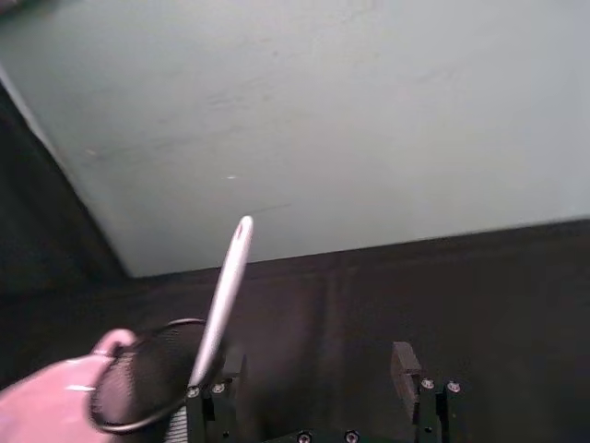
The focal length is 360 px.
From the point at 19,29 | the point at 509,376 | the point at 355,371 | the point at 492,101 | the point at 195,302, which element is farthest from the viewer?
the point at 19,29

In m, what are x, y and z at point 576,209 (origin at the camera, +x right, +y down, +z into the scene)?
(0.544, -0.023, 0.693)

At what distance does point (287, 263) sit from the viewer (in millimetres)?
478

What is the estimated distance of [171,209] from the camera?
0.89 meters

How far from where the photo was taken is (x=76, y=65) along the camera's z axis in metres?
0.76

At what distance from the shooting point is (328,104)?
2.275 feet

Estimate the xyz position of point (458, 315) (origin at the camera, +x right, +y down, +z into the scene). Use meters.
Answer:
(0.154, 0.087, 0.338)

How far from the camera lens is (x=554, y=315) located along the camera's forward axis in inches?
12.19

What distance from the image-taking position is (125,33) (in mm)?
706

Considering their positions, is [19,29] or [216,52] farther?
[19,29]

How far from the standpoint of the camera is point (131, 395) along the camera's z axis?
0.871ft

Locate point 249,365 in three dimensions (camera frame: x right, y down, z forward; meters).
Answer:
(-0.045, 0.144, 0.363)

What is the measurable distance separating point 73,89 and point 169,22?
0.937 feet

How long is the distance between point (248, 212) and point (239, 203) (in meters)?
0.03

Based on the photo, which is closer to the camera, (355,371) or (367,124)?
(355,371)

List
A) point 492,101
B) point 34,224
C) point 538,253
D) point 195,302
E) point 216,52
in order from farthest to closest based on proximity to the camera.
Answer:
point 34,224, point 216,52, point 492,101, point 195,302, point 538,253

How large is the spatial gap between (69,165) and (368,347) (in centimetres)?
87.7

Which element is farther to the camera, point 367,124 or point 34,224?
point 34,224

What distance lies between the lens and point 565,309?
31.1 cm

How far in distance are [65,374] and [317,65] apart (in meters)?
0.60

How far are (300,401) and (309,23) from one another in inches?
23.46

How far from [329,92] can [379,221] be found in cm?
29.0

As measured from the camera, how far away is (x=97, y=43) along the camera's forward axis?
727mm
